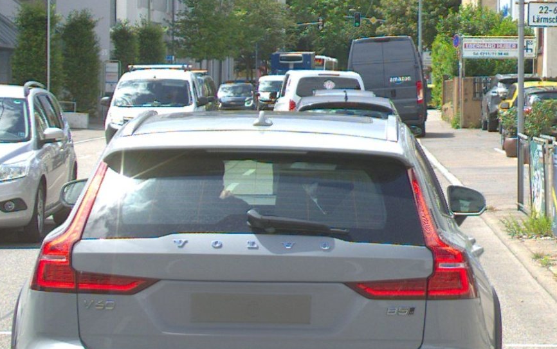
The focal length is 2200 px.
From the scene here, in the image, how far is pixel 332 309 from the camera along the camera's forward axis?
24.8 feet

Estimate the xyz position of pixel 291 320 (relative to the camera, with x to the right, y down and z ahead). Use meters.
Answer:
(0.04, 0.50, 7.62)

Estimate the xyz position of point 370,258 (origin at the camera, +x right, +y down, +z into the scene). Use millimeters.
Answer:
(314, 285, 7577)

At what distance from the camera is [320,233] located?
366 inches

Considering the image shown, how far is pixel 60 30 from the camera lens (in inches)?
2817

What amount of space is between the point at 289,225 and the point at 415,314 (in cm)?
179

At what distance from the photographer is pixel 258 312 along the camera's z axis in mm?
7627

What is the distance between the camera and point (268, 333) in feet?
24.7

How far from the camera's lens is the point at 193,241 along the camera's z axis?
7.63 metres

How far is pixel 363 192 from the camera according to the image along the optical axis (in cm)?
925

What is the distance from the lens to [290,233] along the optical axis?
918cm

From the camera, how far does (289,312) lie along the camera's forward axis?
25.0 feet

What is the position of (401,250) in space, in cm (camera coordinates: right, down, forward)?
(42, 26, 760)
